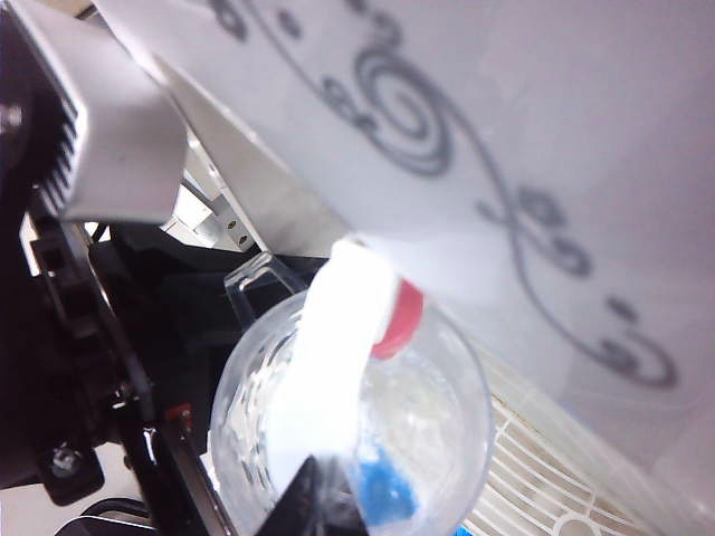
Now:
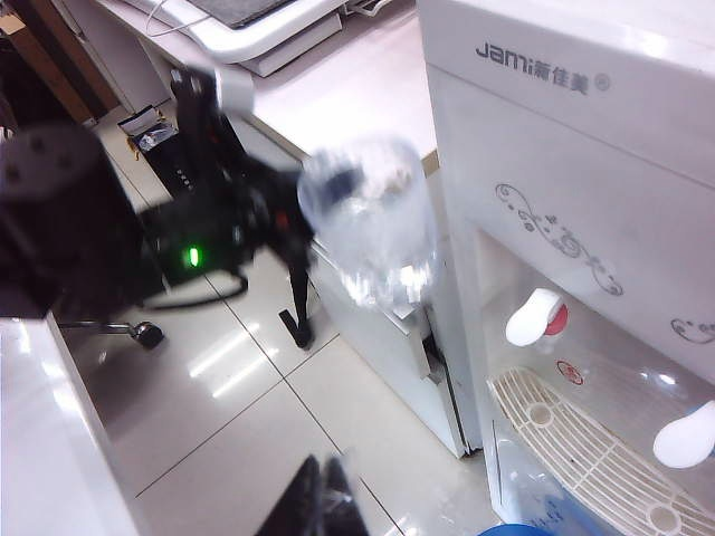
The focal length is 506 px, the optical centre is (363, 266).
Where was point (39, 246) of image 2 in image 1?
moved
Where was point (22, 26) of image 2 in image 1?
out of view
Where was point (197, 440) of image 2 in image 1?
hidden
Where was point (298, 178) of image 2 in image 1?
out of view
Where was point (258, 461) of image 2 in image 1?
hidden
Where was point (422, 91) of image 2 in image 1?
out of view
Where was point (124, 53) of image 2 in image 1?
out of view
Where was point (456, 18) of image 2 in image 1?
out of view
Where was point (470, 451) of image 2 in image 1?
hidden
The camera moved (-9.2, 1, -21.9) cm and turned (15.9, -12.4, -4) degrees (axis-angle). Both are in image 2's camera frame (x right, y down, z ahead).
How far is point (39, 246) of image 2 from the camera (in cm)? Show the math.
Same point in image 1: it moved, so can't triangulate
Estimated depth: about 25.2 cm
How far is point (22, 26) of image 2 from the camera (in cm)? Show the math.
Same point in image 1: out of view, so can't triangulate
Estimated depth: about 194.0 cm
